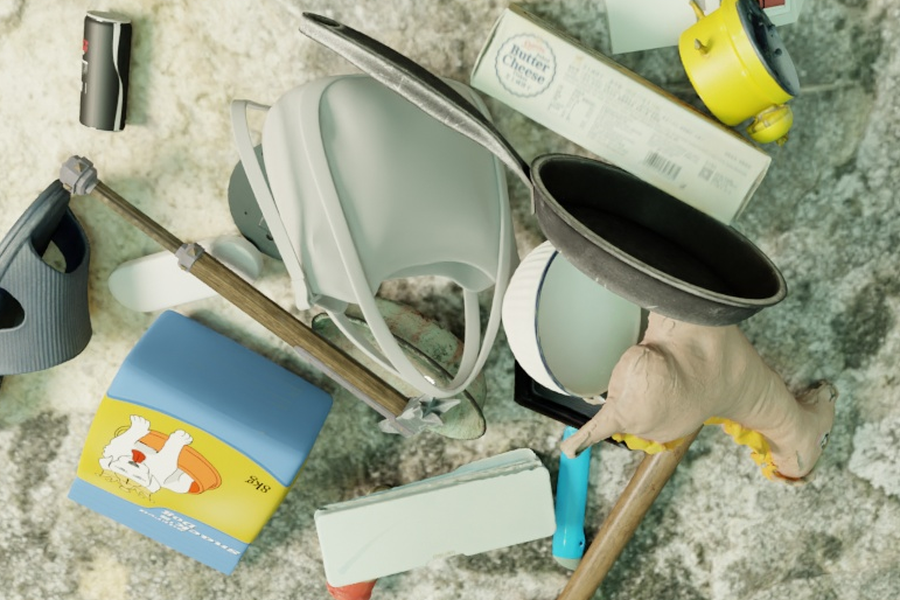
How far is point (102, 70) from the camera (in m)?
0.76
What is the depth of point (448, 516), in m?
0.87
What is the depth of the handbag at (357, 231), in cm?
74.0
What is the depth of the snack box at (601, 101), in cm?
76.3
